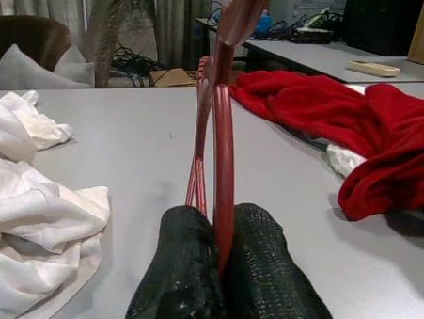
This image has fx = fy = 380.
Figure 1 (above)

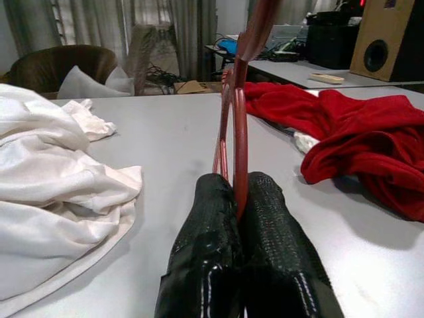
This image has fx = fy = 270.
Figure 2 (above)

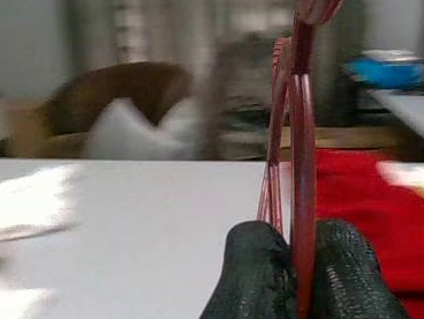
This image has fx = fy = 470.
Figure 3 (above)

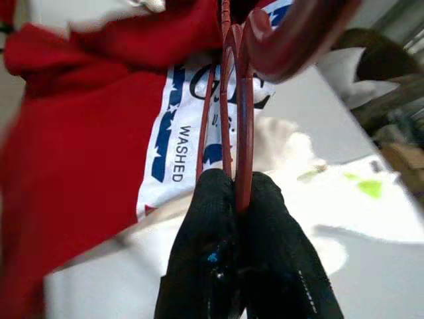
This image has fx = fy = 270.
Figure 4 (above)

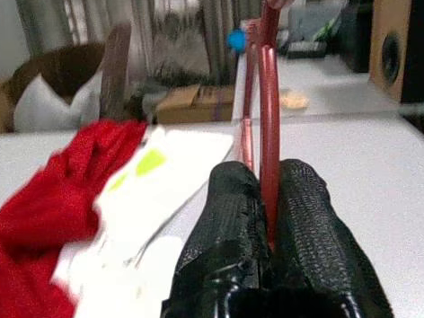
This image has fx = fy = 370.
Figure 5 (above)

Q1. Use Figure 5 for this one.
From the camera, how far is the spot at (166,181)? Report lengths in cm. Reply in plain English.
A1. It's 49.4 cm away.

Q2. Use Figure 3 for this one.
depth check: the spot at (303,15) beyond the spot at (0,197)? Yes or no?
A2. no

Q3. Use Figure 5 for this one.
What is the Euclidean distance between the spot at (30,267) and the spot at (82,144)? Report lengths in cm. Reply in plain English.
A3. Just about 24.3 cm.

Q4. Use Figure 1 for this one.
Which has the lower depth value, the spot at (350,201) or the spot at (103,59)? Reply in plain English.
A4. The spot at (350,201) is the nearer one.

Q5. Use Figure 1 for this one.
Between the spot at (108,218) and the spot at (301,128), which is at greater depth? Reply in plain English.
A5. That would be the spot at (301,128).

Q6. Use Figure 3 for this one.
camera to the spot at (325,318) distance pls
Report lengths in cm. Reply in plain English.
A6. 6.4 cm, roughly.

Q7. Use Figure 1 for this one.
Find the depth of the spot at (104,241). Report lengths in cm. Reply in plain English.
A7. I'd estimate 29.7 cm.

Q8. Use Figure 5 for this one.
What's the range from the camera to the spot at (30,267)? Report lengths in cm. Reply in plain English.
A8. Close to 31.0 cm.

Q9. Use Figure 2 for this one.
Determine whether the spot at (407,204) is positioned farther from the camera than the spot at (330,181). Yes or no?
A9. no

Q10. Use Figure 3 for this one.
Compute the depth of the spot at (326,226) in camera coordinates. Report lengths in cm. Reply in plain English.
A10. About 8.4 cm from the camera.

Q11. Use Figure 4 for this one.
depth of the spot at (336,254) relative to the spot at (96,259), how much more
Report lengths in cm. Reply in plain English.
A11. by 14.3 cm

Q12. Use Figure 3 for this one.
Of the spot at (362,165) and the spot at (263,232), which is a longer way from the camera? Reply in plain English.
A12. the spot at (362,165)

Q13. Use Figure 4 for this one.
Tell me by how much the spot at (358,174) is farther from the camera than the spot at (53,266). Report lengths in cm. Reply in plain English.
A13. About 27.8 cm.

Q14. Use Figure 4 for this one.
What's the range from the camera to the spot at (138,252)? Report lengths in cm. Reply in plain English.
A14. 22.6 cm or so.

